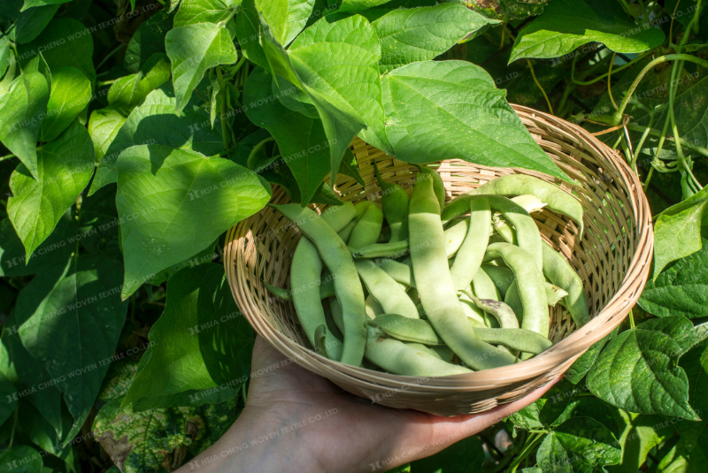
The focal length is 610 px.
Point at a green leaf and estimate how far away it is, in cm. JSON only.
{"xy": [456, 118], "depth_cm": 31.2}
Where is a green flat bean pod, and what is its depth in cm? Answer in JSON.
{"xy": [442, 283], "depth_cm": 35.8}
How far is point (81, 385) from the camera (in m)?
0.438
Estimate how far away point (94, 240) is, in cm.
46.3
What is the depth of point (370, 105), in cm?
29.3
